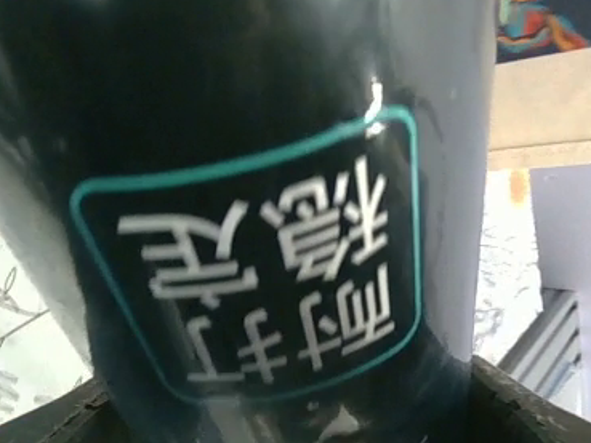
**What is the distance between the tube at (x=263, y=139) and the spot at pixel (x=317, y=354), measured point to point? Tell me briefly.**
Close to 1.1 inches.

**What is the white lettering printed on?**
A dark, glossy container

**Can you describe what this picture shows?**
A shiny, dark, rounded container with printed writing fills most of the view, in front of a pale, cluttered background.

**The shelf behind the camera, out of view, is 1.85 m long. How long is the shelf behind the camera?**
1.85 m

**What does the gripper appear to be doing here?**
Grasping or approaching a container

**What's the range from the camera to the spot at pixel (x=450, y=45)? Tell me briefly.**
Estimated at 2.5 inches.

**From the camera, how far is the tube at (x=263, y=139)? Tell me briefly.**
Estimated at 2.2 inches.

